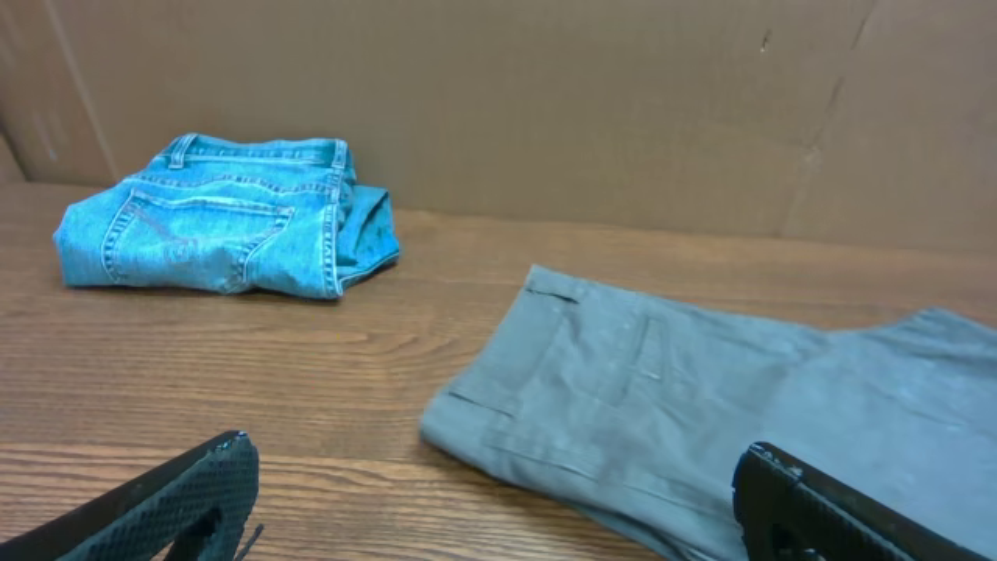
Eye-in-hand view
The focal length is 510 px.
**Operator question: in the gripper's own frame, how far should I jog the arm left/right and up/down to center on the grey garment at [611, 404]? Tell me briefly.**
Shift 7.2 centimeters right and 14.2 centimeters down.

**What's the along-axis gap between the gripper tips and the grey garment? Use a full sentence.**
For the fingertips to be even with the grey garment, the arm must advance 18.8 centimeters.

